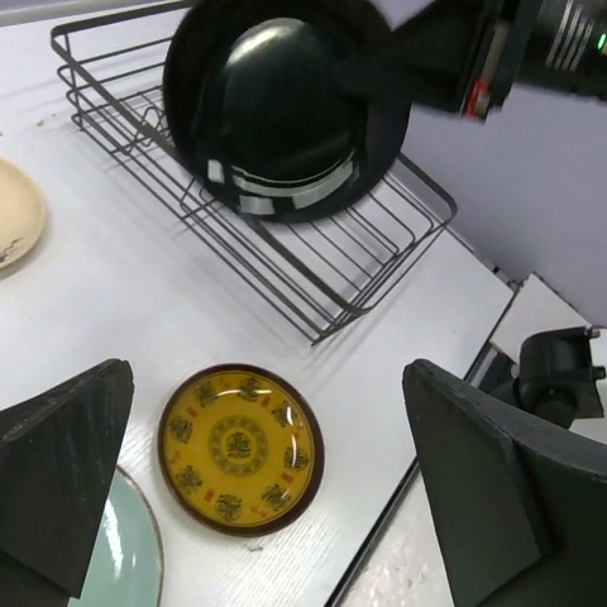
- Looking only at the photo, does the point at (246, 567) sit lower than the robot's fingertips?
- yes
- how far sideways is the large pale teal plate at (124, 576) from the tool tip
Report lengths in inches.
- left by 4.3in
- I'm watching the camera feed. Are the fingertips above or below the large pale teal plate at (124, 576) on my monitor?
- above
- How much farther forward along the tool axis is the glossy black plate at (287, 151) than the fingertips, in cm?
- 19.3cm
